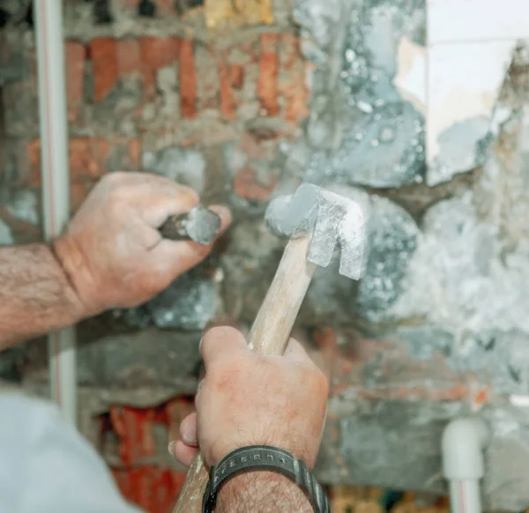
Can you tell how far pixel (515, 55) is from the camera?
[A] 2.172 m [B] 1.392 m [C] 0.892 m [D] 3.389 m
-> C
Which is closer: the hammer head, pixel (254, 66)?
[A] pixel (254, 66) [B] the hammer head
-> B
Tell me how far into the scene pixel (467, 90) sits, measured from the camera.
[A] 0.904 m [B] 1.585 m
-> A
